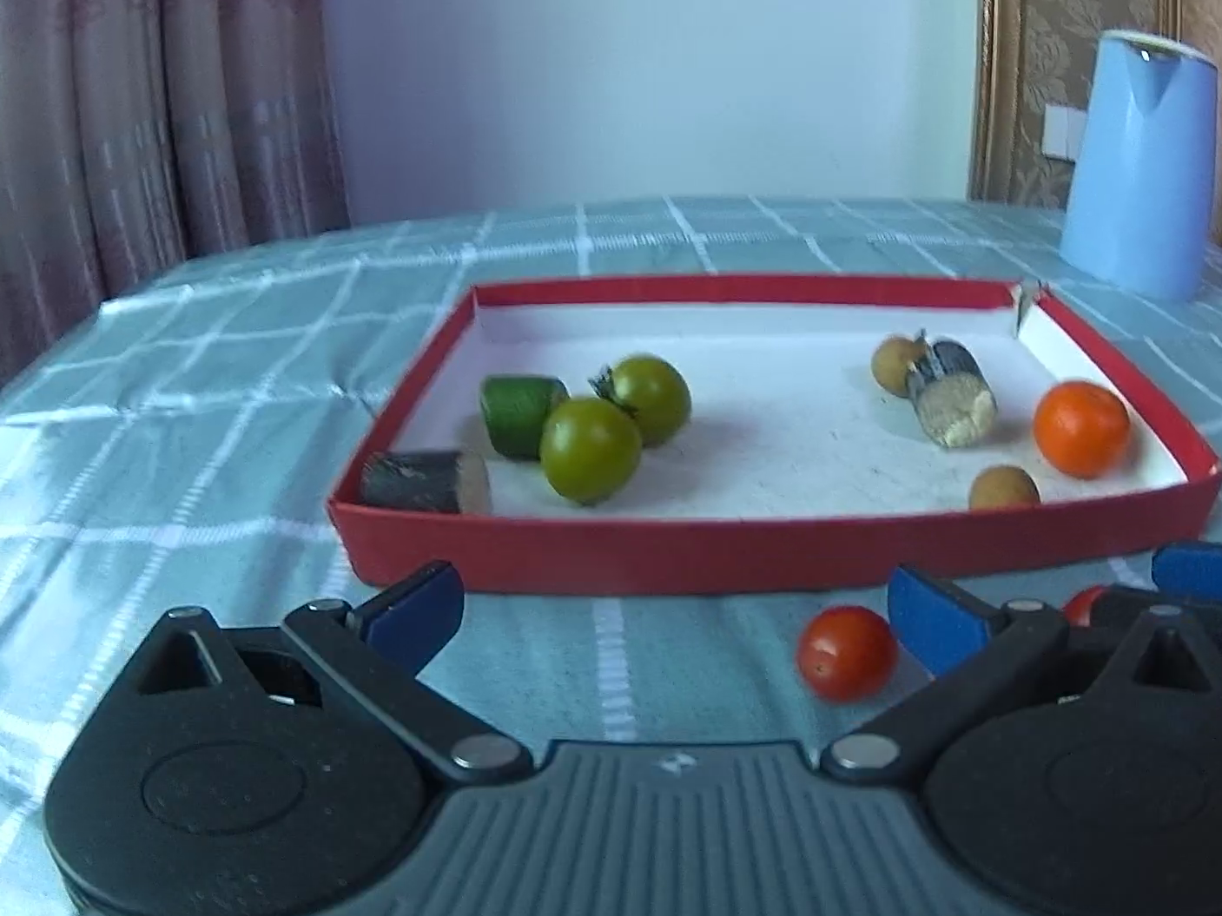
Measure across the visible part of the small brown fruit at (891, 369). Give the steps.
Real size ≈ 2.5 cm
Edges: (883, 388), (906, 337)
Apparent size = √((906 - 883)² + (388 - 337)²) = 56 px
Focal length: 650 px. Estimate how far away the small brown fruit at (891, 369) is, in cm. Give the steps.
Depth = focal length · real size / apparent size = 650 · 2.5 / 56 = 29.0 cm
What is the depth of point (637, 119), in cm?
107.5
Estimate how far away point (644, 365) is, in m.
0.244
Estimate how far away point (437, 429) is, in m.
0.260
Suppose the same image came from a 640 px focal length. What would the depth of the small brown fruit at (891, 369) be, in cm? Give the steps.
Depth = focal length · real size / apparent size = 640 · 2.5 / 56 = 28.6 cm
